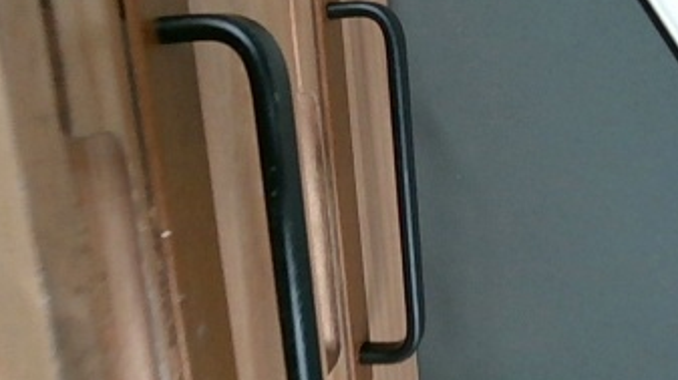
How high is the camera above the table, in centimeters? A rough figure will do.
46 centimetres
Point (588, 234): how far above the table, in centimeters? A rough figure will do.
0 centimetres
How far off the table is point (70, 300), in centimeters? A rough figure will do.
33 centimetres
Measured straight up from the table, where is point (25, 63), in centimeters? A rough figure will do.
33 centimetres
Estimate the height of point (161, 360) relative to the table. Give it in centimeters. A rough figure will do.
31 centimetres
